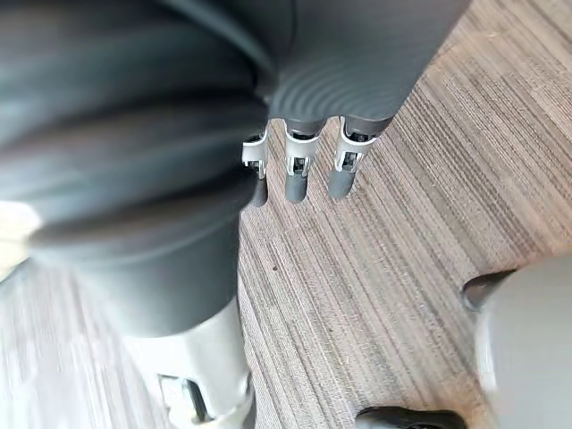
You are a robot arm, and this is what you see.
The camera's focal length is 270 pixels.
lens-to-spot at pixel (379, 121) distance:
10.7cm.
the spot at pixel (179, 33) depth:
4.3cm.
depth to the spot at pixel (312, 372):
56.9cm.
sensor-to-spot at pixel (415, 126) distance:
56.4cm.
